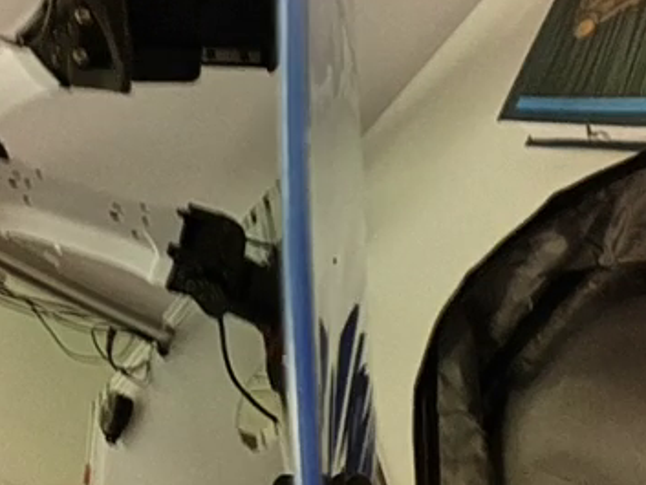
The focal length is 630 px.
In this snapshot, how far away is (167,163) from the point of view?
30.33 inches

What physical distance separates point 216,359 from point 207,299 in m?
0.18

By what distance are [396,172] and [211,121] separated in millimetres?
239

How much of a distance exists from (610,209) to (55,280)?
73.1 centimetres

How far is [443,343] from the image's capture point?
386 mm

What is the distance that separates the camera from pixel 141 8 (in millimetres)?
302

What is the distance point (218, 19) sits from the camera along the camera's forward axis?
315mm

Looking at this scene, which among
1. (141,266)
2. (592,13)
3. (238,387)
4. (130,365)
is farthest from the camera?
(130,365)

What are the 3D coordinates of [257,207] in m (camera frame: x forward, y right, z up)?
(0.829, -0.087, 0.046)

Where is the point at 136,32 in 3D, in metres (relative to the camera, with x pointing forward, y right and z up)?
(0.308, -0.099, 0.109)

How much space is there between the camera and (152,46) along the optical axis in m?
0.31

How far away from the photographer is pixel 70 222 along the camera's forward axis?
21.68 inches

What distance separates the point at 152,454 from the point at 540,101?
647 millimetres

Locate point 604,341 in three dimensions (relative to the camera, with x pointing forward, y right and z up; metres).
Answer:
(0.352, 0.169, -0.062)

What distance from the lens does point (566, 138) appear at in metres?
0.48

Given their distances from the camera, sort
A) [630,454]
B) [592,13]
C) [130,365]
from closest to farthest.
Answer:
[630,454], [592,13], [130,365]

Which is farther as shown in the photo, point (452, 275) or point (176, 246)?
point (176, 246)

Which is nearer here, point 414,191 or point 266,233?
point 414,191

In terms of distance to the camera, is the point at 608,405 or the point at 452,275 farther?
the point at 452,275

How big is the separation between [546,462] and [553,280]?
112mm

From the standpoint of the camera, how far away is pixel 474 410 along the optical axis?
1.243 feet

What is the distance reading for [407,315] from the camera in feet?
1.78

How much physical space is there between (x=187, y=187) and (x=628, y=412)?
61.0cm
